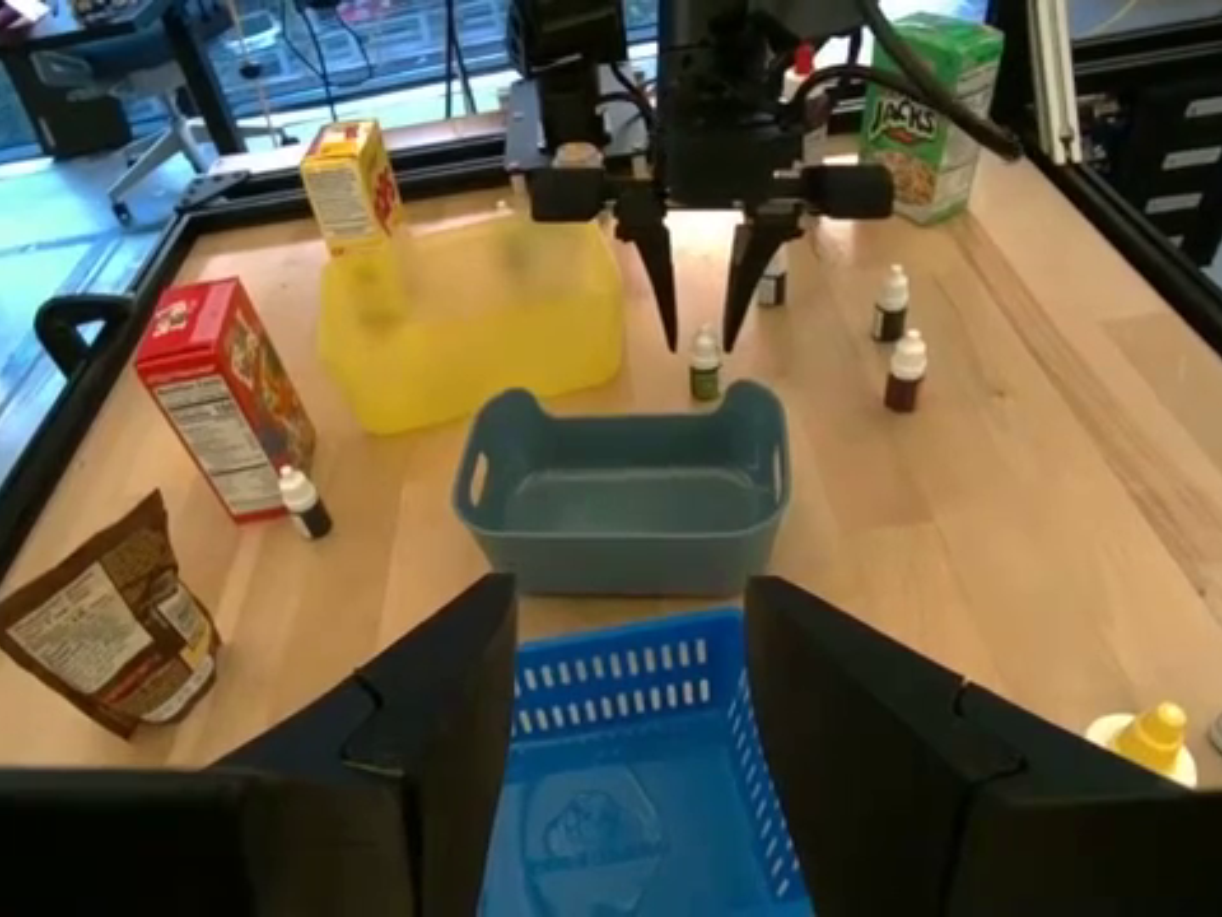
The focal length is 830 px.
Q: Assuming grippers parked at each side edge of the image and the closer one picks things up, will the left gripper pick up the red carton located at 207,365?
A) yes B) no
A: A) yes
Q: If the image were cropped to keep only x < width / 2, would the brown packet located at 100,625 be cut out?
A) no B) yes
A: A) no
